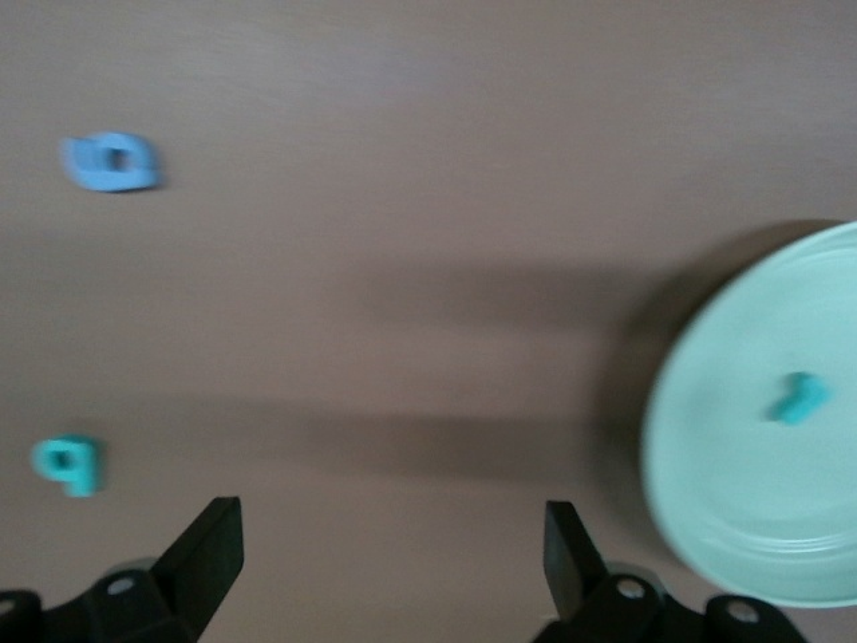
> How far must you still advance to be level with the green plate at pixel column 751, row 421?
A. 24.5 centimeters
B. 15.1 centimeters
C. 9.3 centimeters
C
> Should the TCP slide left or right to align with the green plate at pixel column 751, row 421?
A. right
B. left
A
